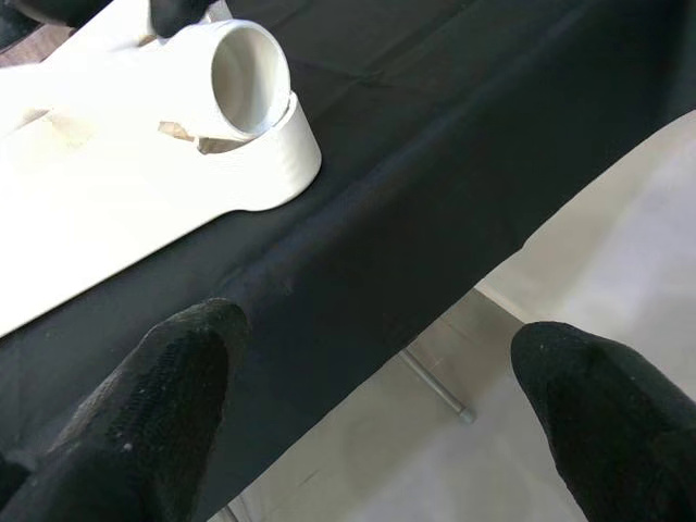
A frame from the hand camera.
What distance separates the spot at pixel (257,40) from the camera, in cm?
~21.5 cm
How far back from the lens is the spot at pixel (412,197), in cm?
~27.9 cm
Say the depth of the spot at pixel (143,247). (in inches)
~11.5 in
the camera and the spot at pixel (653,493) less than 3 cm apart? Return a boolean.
false
